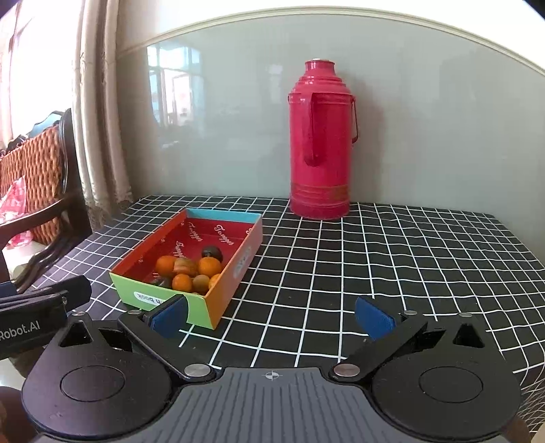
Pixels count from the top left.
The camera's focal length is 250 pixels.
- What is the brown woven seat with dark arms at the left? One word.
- Chair
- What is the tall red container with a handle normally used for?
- Keeping drinks hot or cold
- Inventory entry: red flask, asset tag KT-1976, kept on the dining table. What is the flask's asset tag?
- The flask's asset tag is KT-1976.
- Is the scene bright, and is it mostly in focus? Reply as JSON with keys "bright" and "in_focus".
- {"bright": true, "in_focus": true}
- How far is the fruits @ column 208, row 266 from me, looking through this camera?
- ~36.6 cm
